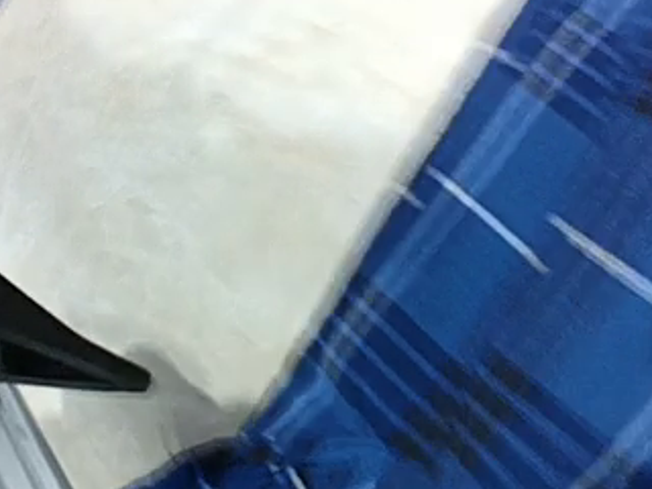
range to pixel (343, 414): 9.6 inches
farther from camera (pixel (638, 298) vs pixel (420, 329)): pixel (420, 329)
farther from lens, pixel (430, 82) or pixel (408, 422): pixel (430, 82)
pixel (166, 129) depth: 14.0 inches
